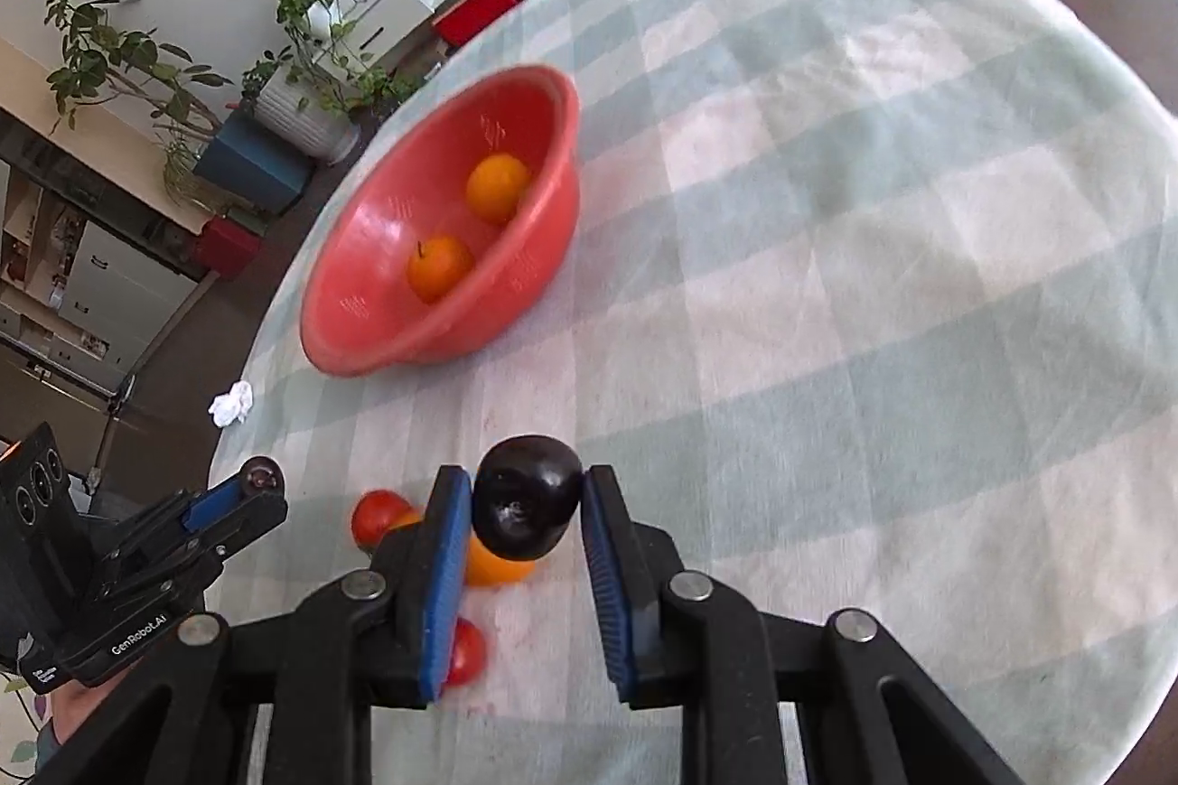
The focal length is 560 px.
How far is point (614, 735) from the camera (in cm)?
14.5
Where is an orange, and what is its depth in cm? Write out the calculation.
Position in the image: (498, 181)
Opposite edges: (480, 217), (511, 155)
Size in pixels = sqrt((511 - 480)**2 + (217 - 155)**2) = 69 px
Actual size ~ 3.8 cm
Distance from the camera = focal length * actual size / size in pixels = 560 * 3.8 / 69 = 30.8 cm
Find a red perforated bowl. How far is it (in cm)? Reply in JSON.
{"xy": [362, 320], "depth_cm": 31.5}
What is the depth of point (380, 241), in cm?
34.8
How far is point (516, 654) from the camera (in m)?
0.185
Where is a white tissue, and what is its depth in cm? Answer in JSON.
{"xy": [237, 401], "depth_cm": 44.7}
